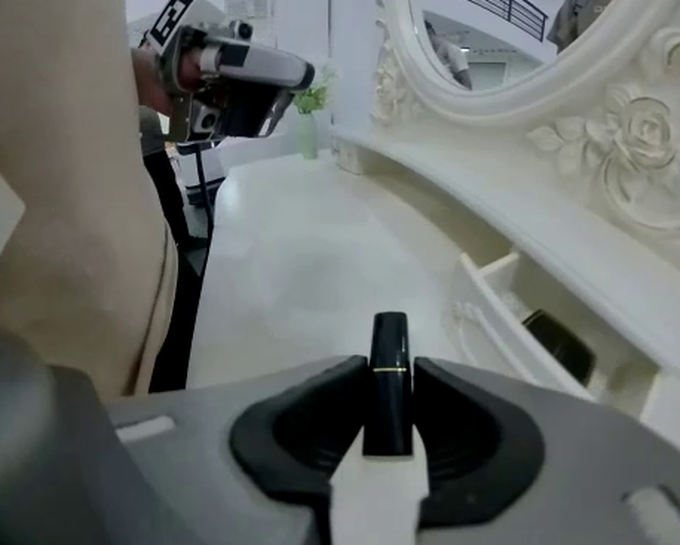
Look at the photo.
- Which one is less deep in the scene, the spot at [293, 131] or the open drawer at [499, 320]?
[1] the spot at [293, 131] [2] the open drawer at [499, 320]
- [2] the open drawer at [499, 320]
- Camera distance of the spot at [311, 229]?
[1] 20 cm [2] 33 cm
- [2] 33 cm
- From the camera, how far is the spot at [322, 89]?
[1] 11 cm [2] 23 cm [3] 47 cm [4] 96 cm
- [3] 47 cm
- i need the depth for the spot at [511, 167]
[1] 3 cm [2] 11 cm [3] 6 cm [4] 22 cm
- [4] 22 cm
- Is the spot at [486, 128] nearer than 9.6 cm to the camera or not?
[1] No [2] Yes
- [1] No
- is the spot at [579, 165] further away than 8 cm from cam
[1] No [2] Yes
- [2] Yes
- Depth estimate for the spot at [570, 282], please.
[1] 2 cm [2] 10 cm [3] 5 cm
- [2] 10 cm
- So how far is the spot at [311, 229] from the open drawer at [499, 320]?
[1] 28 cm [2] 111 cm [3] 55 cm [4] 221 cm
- [1] 28 cm
